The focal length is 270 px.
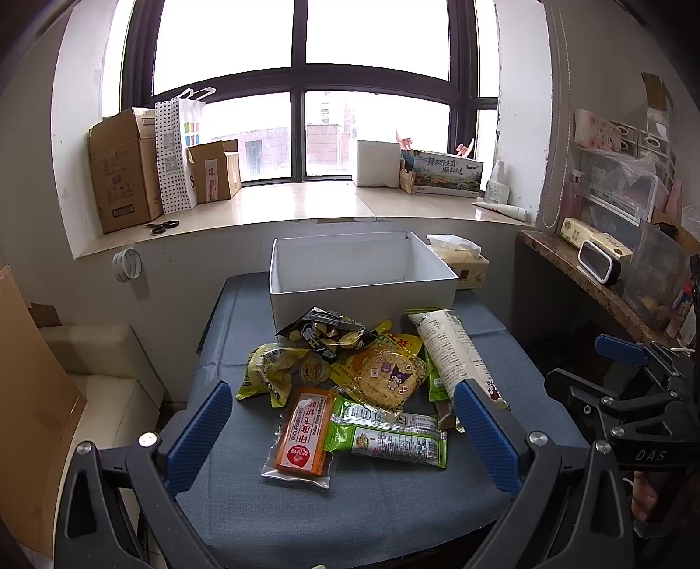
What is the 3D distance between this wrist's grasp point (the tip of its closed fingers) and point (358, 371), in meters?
0.224

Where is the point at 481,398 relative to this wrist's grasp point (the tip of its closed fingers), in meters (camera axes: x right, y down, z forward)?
(0.053, 0.002, -0.040)

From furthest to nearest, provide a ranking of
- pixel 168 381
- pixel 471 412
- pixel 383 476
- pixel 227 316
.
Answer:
pixel 168 381 → pixel 227 316 → pixel 383 476 → pixel 471 412

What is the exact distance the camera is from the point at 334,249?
545mm

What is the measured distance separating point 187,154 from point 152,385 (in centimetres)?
80.5

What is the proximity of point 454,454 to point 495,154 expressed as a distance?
40.17 inches

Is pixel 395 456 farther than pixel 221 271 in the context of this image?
No

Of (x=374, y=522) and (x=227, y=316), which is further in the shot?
(x=227, y=316)

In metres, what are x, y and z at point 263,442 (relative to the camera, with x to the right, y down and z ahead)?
(-0.102, 0.173, 0.294)

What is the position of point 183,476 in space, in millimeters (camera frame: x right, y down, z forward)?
(-52, 56, 62)

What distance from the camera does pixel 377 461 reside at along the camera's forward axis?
27.8 centimetres

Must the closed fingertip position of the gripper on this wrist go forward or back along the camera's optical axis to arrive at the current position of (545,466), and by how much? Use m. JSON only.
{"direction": "back", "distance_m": 0.079}

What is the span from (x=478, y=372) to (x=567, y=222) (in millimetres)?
722

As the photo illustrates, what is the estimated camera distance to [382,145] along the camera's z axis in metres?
0.836

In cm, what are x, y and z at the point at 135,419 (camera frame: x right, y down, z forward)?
(-63.9, 35.6, 57.9)

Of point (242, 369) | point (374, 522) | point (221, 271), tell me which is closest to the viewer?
point (374, 522)

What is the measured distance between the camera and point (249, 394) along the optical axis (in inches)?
13.30

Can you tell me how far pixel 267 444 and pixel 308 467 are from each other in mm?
66

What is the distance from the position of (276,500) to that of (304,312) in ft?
0.820

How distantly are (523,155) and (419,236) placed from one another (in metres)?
0.525

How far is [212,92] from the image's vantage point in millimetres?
627

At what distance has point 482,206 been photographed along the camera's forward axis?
0.805 m

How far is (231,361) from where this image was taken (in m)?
0.401

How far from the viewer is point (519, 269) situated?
30.37 inches

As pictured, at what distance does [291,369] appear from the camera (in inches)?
14.47

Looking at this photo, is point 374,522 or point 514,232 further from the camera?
point 514,232

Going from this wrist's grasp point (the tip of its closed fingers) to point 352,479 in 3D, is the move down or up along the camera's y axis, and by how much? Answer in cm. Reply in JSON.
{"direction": "down", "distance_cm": 16.5}
